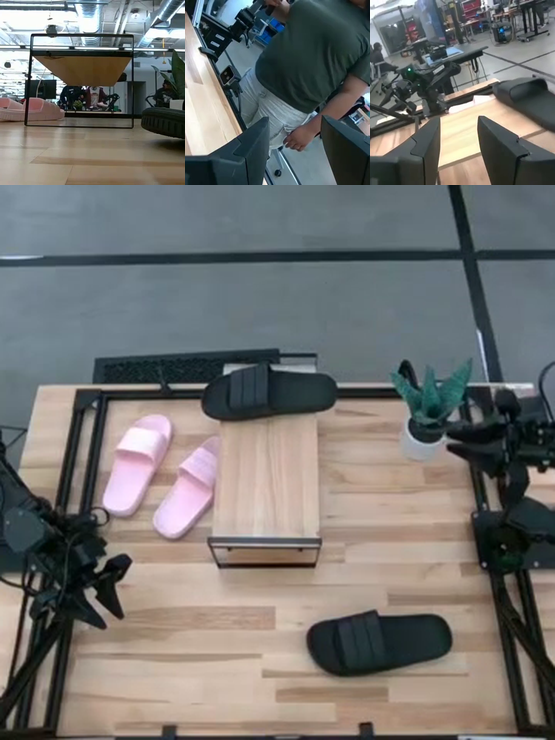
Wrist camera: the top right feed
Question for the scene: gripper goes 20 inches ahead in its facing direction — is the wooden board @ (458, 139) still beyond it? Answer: No.
